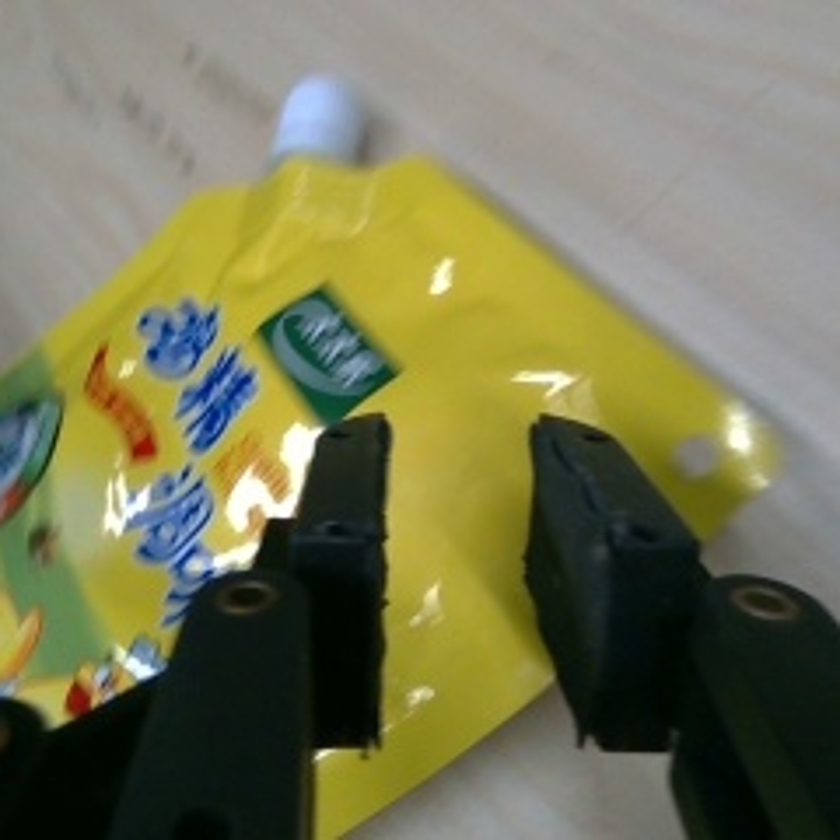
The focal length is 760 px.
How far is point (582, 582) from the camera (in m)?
0.08
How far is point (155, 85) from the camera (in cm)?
24.1
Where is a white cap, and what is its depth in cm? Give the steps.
Pixel: (320, 124)
Endpoints: (280, 116), (360, 120)
Span in the image = sqrt((360 - 280)^2 + (120 - 116)^2) = 80 px
Actual span: about 2.0 cm
Depth = focal length * actual span / span in the image = 760 * 2.0 / 80 = 19.0 cm
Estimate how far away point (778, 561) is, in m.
0.13
